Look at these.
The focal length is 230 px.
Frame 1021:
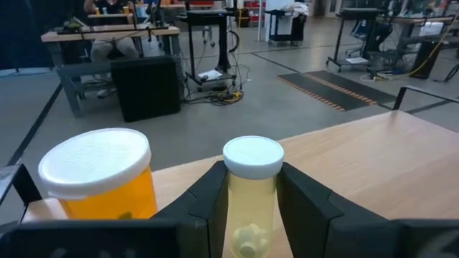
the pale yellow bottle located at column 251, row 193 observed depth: 9.9 centimeters
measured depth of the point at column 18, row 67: 370.7 centimeters
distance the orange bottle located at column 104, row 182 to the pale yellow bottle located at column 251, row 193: 5.9 centimeters
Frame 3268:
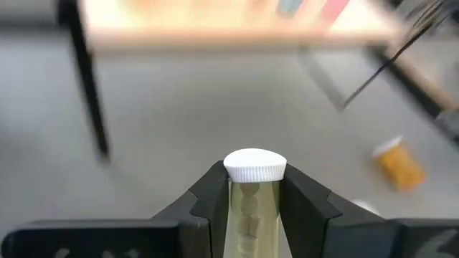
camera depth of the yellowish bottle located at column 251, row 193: 9.1 centimeters
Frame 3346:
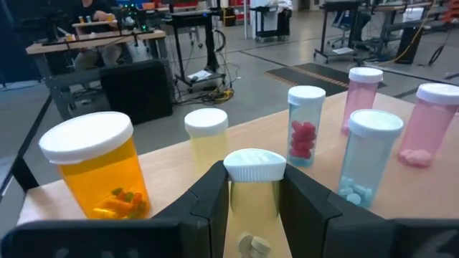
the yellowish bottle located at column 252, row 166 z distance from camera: 9.3 centimeters
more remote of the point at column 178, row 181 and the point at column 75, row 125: The point at column 178, row 181
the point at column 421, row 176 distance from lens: 17.1 centimeters
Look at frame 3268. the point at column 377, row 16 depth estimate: 32.1 centimeters
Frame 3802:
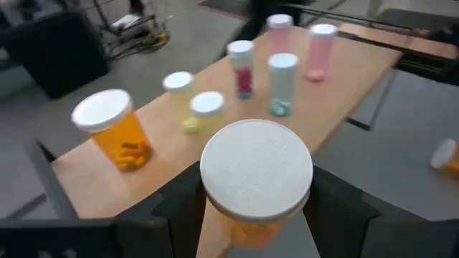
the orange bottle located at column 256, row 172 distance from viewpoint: 8.7 centimeters
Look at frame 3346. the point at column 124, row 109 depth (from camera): 234.9 centimeters
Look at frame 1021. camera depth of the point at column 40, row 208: 16.2 centimeters
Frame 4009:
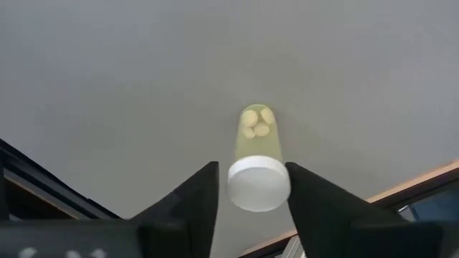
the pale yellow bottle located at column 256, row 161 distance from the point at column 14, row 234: 6.3 centimeters
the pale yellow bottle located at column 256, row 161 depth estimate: 8.2 centimeters
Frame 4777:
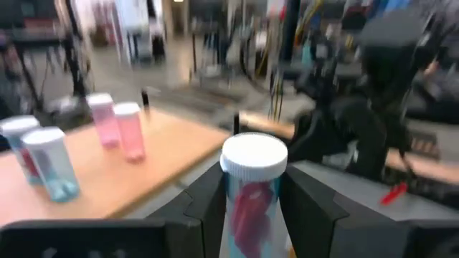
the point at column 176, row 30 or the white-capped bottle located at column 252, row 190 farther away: The point at column 176, row 30
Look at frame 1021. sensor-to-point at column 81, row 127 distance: 228.9 centimeters
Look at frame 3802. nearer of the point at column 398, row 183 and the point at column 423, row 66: The point at column 398, row 183
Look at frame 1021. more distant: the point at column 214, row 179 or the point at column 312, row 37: The point at column 312, row 37
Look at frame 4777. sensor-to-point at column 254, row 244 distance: 9.7 centimeters
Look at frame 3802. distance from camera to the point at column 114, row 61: 256.5 centimeters
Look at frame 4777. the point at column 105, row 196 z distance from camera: 21.4 centimeters
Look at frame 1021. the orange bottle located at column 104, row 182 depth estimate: 9.0 centimeters
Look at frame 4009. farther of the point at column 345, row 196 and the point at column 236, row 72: The point at column 236, row 72
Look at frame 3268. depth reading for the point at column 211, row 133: 32.0 centimeters
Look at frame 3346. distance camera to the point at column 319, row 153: 20.7 centimeters
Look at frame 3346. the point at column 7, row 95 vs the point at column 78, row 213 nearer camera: The point at column 78, row 213
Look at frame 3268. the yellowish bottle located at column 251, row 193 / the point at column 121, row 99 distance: 27.5 centimeters
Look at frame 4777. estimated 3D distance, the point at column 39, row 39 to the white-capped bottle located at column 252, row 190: 342.8 centimeters
